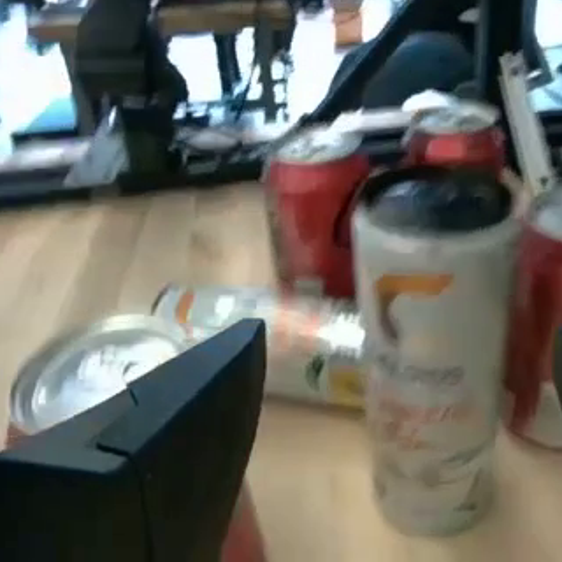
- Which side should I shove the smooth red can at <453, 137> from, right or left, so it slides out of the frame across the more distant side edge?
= right
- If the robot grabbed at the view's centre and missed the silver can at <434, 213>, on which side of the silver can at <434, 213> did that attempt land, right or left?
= left
